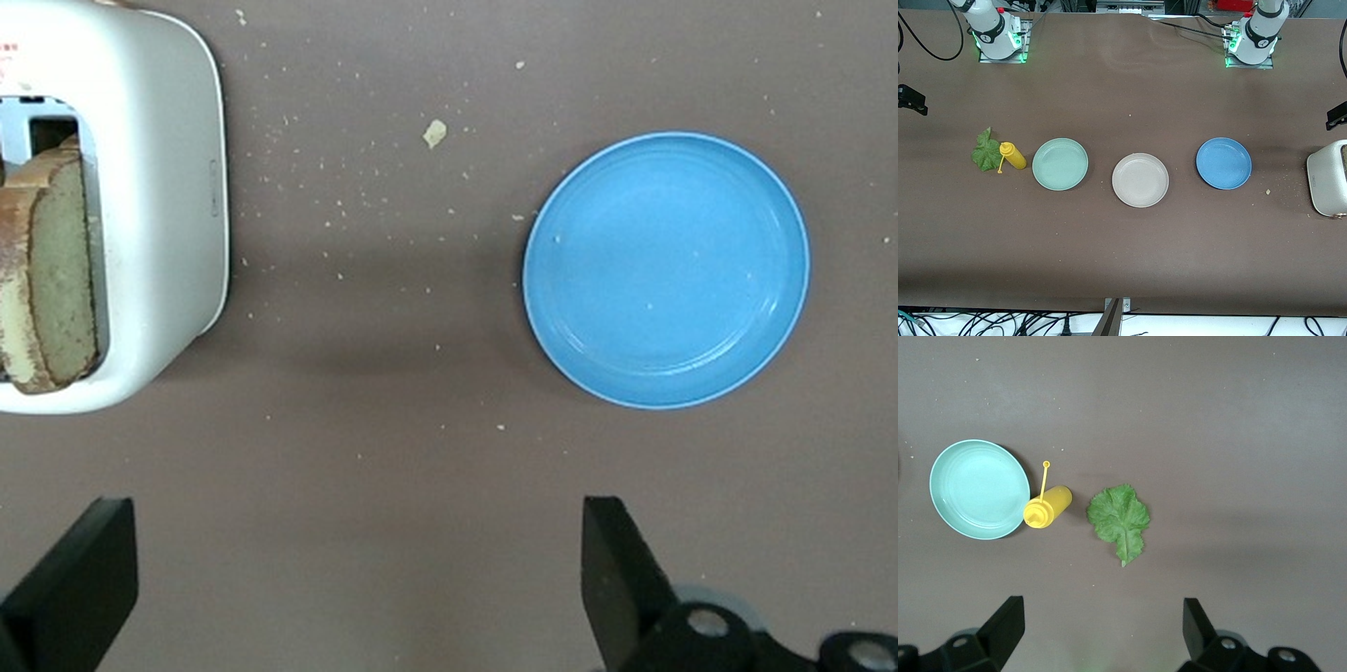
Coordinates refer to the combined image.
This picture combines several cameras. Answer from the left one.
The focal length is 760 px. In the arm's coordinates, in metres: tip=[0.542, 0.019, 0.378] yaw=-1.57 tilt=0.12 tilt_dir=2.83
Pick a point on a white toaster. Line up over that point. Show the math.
White toaster: pixel (149, 180)
Going straight down, the gripper lands at: (415, 204)
Error right in the image ≈ -0.133 m
Error up in the image ≈ 0.041 m
Image right, in the arm's axes = (cos(yaw), sin(yaw)) = (cos(-1.57), sin(-1.57)) = (0.001, -1.000)
Image up, in the arm's axes = (-sin(yaw), cos(yaw)) = (1.000, 0.001)
Move = error right * image right + error up * image up = -0.133 * (0.001, -1.000) + 0.041 * (1.000, 0.001) = (0.041, 0.133) m
Target = tip + move = (0.542, 0.019) + (0.041, 0.133) = (0.583, 0.152) m
Distance to move = sqrt(0.041^2 + 0.133^2) = 0.139 m
Already lined up (within 0.02 m)? 0.139 >= 0.02, so no
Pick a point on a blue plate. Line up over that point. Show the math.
Blue plate: pixel (667, 268)
Going straight down, the gripper lands at: (415, 204)
Error right in the image ≈ 0.180 m
Error up in the image ≈ -0.049 m
Image right, in the arm's axes = (cos(yaw), sin(yaw)) = (cos(-1.57), sin(-1.57)) = (0.001, -1.000)
Image up, in the arm's axes = (-sin(yaw), cos(yaw)) = (1.000, 0.001)
Move = error right * image right + error up * image up = 0.180 * (0.001, -1.000) + (-0.049) * (1.000, 0.001) = (-0.049, -0.180) m
Target = tip + move = (0.542, 0.019) + (-0.049, -0.180) = (0.493, -0.161) m
Distance to move = sqrt((-0.049)^2 + (-0.180)^2) = 0.187 m
Already lined up (within 0.02 m)? 0.187 >= 0.02, so no
